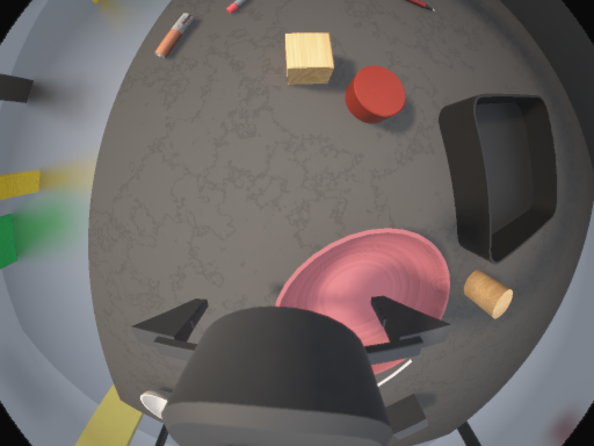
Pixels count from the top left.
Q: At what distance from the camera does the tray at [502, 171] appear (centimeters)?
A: 16.9 cm
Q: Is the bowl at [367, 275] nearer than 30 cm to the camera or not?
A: yes
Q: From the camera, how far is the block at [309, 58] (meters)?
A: 0.119 m
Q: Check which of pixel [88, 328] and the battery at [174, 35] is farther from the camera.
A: pixel [88, 328]
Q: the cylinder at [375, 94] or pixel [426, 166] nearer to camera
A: the cylinder at [375, 94]
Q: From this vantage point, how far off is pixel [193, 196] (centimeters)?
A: 17.1 cm
